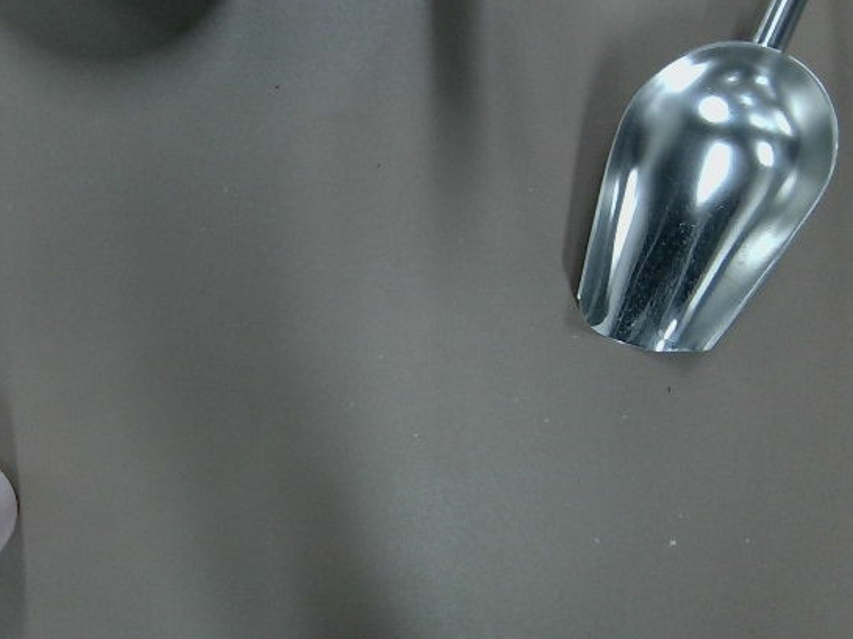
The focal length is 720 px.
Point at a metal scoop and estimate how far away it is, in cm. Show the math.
Location: (702, 203)
Edges: (660, 71), (827, 184)
Apparent size = √((827 - 660)² + (184 - 71)²) = 202 px
Real size ≈ 9.0 cm
Depth = focal length · real size / apparent size = 720 · 9.0 / 202 = 32.1 cm
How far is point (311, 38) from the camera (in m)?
0.362
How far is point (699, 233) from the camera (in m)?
0.328
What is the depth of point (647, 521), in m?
0.369
